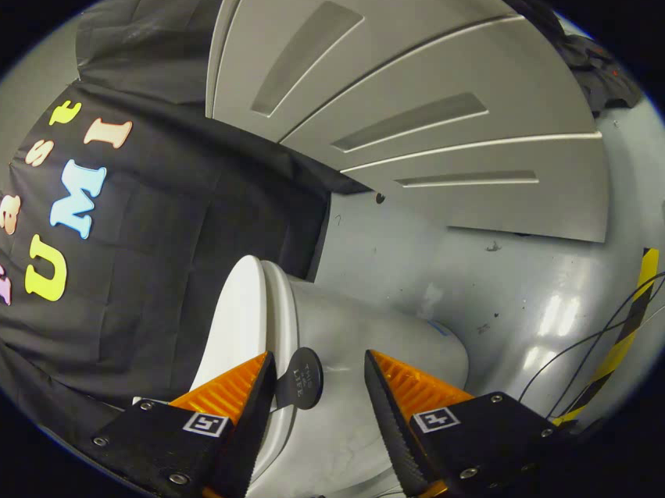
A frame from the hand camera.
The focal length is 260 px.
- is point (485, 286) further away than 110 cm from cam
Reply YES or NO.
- NO
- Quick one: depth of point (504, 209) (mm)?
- About 294 mm from the camera.
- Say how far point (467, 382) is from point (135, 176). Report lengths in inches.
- 56.8 in
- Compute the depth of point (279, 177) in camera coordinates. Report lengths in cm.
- 113.3 cm from the camera.
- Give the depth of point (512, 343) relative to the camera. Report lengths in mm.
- Approximately 373 mm.
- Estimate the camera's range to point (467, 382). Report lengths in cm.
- Around 42.1 cm.
